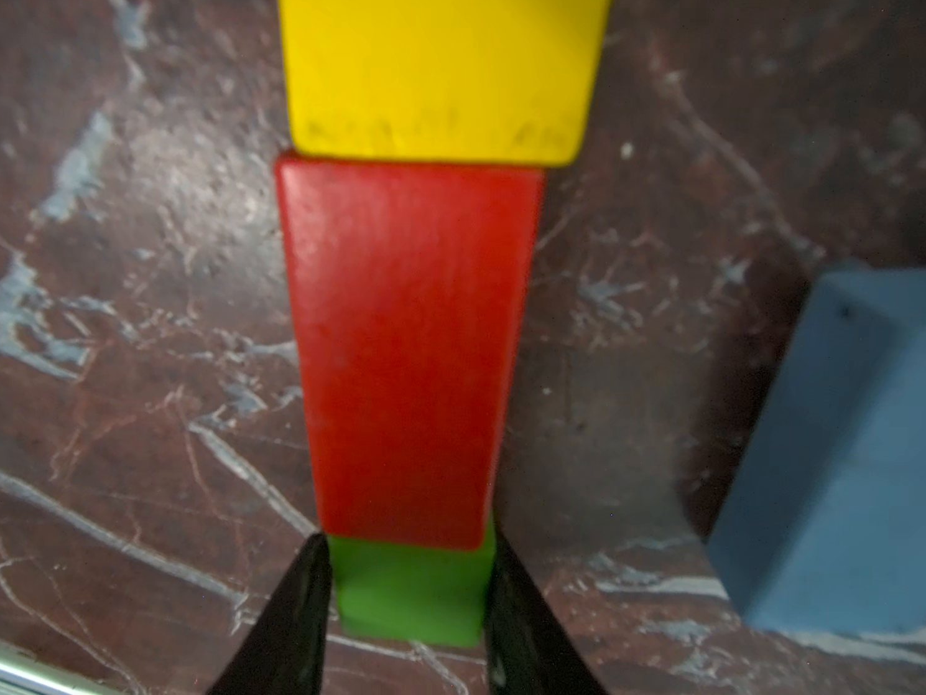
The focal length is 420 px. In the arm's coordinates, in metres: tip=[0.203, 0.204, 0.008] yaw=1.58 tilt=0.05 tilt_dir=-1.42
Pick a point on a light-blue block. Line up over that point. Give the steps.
Light-blue block: at (874, 453)
Spot straight below the gripper: (404, 554)
Gap right in the picture: about 0.064 m
Gap up in the picture: about 0.046 m
Picture right, in the arm's axes = (cos(yaw), sin(yaw)) = (cos(1.58), sin(1.58)) = (-0.009, 1.000)
Picture up, in the arm's axes = (-sin(yaw), cos(yaw)) = (-1.000, -0.009)
Move = gap right * picture right + gap up * picture up = 0.064 * (-0.009, 1.000) + 0.046 * (-1.000, -0.009) = (-0.047, 0.064) m
Goal = tip + move = (0.203, 0.204) + (-0.047, 0.064) = (0.156, 0.268) m
Distance to move = sqrt((-0.047)^2 + 0.064^2) = 0.079 m
Lined up already (within 0.02 m)? 0.079 >= 0.02, so no
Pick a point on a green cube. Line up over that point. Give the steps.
Green cube: at (412, 595)
Spot straight below the gripper: (404, 554)
Gap right in the picture: about 0.002 m
Gap up in the picture: about 0.003 m
Picture right, in the arm's axes = (cos(yaw), sin(yaw)) = (cos(1.58), sin(1.58)) = (-0.009, 1.000)
Picture up, in the arm's axes = (-sin(yaw), cos(yaw)) = (-1.000, -0.009)
Move = gap right * picture right + gap up * picture up = 0.002 * (-0.009, 1.000) + 0.003 * (-1.000, -0.009) = (-0.003, 0.002) m
Goal = tip + move = (0.203, 0.204) + (-0.003, 0.002) = (0.200, 0.206) m
Distance to move = sqrt((-0.003)^2 + 0.002^2) = 0.004 m
Lined up already (within 0.02 m)? 0.004 < 0.02, so yes
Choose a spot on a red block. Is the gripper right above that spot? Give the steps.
Red block: at (404, 349)
Spot straight below the gripper: (404, 554)
Gap right in the picture: about 0.001 m
Gap up in the picture: about 0.060 m
Picture right, in the arm's axes = (cos(yaw), sin(yaw)) = (cos(1.58), sin(1.58)) = (-0.009, 1.000)
Picture up, in the arm's axes = (-sin(yaw), cos(yaw)) = (-1.000, -0.009)
Move = gap right * picture right + gap up * picture up = 0.001 * (-0.009, 1.000) + 0.060 * (-1.000, -0.009) = (-0.060, 0.000) m
Goal = tip + move = (0.203, 0.204) + (-0.060, 0.000) = (0.143, 0.204) m
Distance to move = sqrt((-0.060)^2 + 0.000^2) = 0.060 m
Lined up (within 0.02 m)? 0.060 >= 0.02, so no
